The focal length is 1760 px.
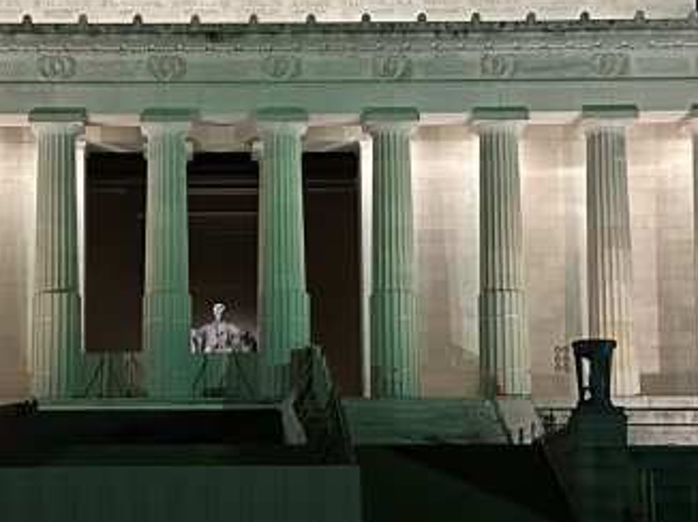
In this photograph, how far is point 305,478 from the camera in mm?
45172

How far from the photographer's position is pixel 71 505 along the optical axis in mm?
44254

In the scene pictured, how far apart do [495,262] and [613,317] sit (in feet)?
16.8

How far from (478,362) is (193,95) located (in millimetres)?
16289

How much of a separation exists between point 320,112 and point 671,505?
81.6 ft

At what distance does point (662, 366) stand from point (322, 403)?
22249 mm

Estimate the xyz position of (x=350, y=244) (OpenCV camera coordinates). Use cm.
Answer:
(4, -73, 7999)

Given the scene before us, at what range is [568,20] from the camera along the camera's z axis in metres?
71.8

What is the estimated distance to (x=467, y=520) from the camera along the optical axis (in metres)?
48.3

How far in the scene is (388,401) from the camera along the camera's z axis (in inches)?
2574

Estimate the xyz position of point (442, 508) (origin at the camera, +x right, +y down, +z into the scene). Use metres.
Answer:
(2.57, 6.84, 48.79)

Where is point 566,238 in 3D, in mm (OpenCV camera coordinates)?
(9360, -968, 76647)

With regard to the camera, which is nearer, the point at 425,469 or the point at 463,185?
the point at 425,469

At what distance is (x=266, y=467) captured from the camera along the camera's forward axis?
4527 centimetres

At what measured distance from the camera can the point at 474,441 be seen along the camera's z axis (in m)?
63.2

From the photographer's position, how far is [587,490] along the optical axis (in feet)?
160

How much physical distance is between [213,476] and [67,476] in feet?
12.2

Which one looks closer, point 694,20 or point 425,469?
point 425,469

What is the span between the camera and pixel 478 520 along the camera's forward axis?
4828cm

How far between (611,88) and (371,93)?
31.7 ft
